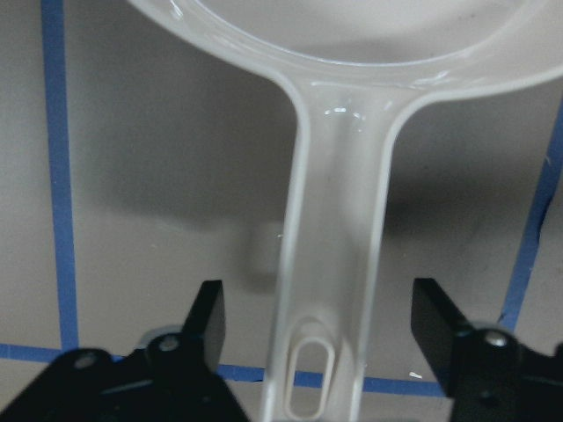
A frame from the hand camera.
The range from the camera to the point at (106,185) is 201mm.
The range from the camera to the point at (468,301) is 213mm.
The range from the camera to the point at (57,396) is 89mm.
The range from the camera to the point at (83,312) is 215mm.
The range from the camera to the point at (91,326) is 217mm.
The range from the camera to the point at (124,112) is 193mm.
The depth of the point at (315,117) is 159mm.
